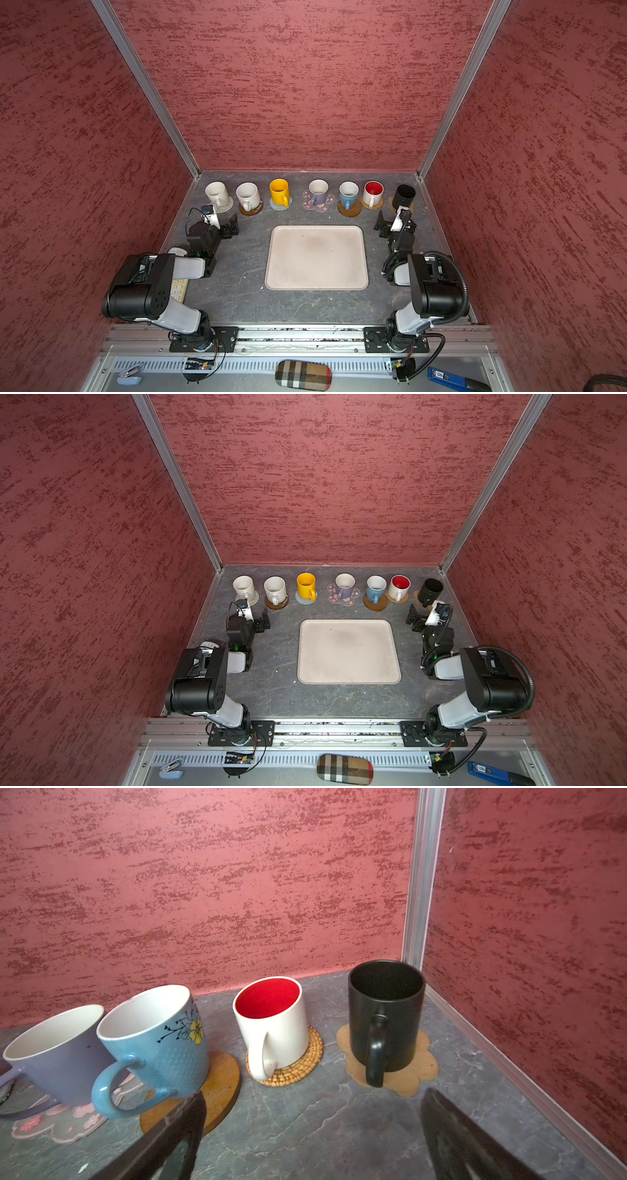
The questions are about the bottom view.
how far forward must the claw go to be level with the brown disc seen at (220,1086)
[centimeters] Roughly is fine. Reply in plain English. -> 12 cm forward.
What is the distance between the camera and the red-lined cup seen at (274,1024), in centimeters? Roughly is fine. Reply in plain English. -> Approximately 24 cm.
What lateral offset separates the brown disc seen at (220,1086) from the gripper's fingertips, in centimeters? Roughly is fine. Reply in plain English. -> Something like 11 cm left.
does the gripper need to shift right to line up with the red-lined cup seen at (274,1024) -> no
